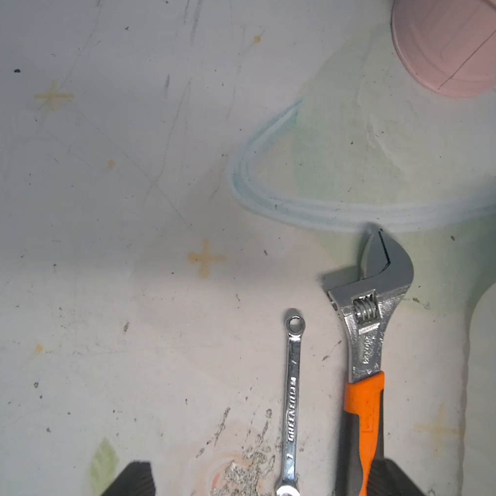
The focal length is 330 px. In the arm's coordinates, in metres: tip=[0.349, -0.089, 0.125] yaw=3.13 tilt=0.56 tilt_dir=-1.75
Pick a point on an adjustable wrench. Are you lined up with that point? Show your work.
Adjustable wrench: pixel (366, 300)
Going straight down, the gripper lands at: (241, 374)
Error right in the picture: about 0.077 m
Error up in the picture: about 0.044 m
Picture right, in the arm's axes = (cos(yaw), sin(yaw)) = (cos(3.13), sin(3.13)) = (-1.000, 0.012)
Picture up, in the arm's axes = (-sin(yaw), cos(yaw)) = (-0.012, -1.000)
Move = error right * picture right + error up * picture up = 0.077 * (-1.000, 0.012) + 0.044 * (-0.012, -1.000) = (-0.078, -0.043) m
Goal = tip + move = (0.349, -0.089) + (-0.078, -0.043) = (0.271, -0.132) m
Distance to move = sqrt((-0.078)^2 + (-0.043)^2) = 0.089 m
Lined up (within 0.02 m)? 0.089 >= 0.02, so no
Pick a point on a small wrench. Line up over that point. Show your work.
Small wrench: pixel (287, 491)
Going straight down, the gripper lands at: (241, 374)
Error right in the picture: about 0.029 m
Error up in the picture: about -0.068 m
Picture right, in the arm's axes = (cos(yaw), sin(yaw)) = (cos(3.13), sin(3.13)) = (-1.000, 0.012)
Picture up, in the arm's axes = (-sin(yaw), cos(yaw)) = (-0.012, -1.000)
Move = error right * picture right + error up * picture up = 0.029 * (-1.000, 0.012) + (-0.068) * (-0.012, -1.000) = (-0.028, 0.068) m
Goal = tip + move = (0.349, -0.089) + (-0.028, 0.068) = (0.321, -0.021) m
Distance to move = sqrt((-0.028)^2 + 0.068^2) = 0.074 m
Lined up to begin with (within 0.02 m)? 0.074 >= 0.02, so no
